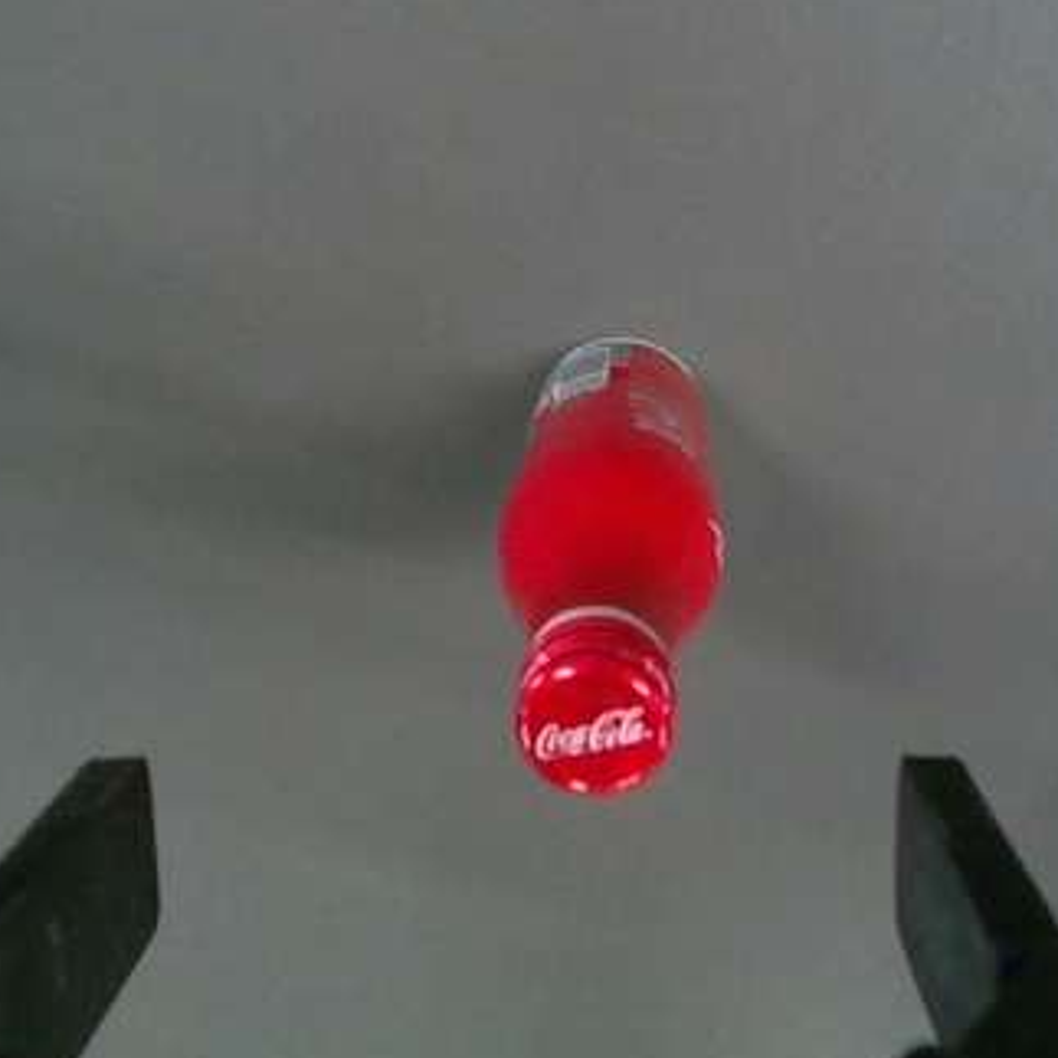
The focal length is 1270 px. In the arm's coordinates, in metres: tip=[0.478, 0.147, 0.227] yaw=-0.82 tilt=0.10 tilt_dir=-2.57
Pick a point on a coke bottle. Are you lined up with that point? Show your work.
Coke bottle: at (610, 545)
Spot straight below the gripper: (567, 411)
Offset right in the picture ~ 0.011 m
Offset up in the picture ~ -0.013 m
Picture right, in the arm's axes = (cos(yaw), sin(yaw)) = (cos(-0.82), sin(-0.82)) = (0.682, -0.731)
Picture up, in the arm's axes = (-sin(yaw), cos(yaw)) = (0.731, 0.682)
Move = offset right * picture right + offset up * picture up = 0.011 * (0.682, -0.731) + (-0.013) * (0.731, 0.682) = (-0.002, -0.017) m
Target = tip + move = (0.478, 0.147) + (-0.002, -0.017) = (0.476, 0.130) m
Distance to move = sqrt((-0.002)**2 + (-0.017)**2) = 0.017 m
Lined up (within 0.02 m)? 0.017 < 0.02, so yes
